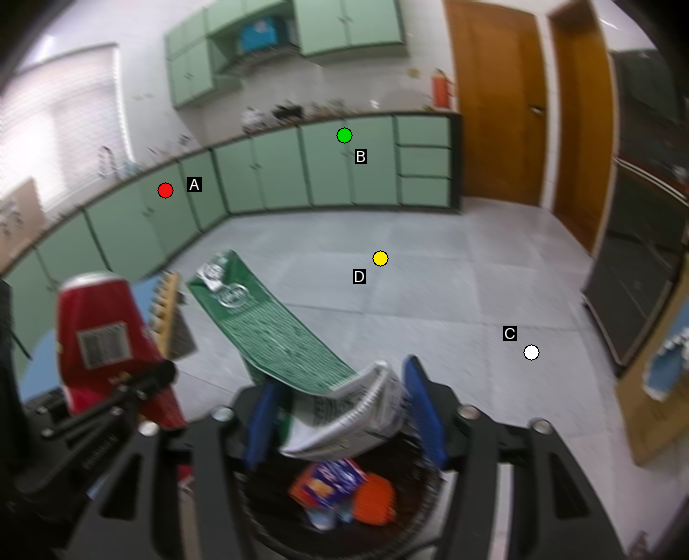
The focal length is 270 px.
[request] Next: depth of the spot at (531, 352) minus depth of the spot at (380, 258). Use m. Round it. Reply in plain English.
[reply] Depth difference is -0.63 m.
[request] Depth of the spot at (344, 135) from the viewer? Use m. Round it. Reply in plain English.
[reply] That's 1.68 m.
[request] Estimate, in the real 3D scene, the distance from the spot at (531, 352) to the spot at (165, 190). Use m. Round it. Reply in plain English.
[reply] Best guess: 2.47 m.
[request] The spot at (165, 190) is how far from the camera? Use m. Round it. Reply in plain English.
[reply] It's about 1.60 m away.
